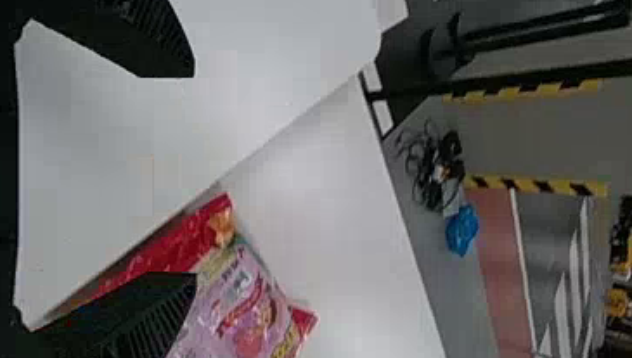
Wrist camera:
Prompt: What distance separates point [580, 173] from the camera, in m?
Response: ~1.95 metres

Prompt: I want to know how far point [475, 47] is from the camera. Answer in m.
Response: ~1.96 metres

Prompt: Give me the depth of point [355, 230]. Answer in m.
Response: ~0.54 metres

Prompt: Tell me how far it is between point [580, 173] and point [416, 9]. Answer in m.
Response: ~1.26 metres

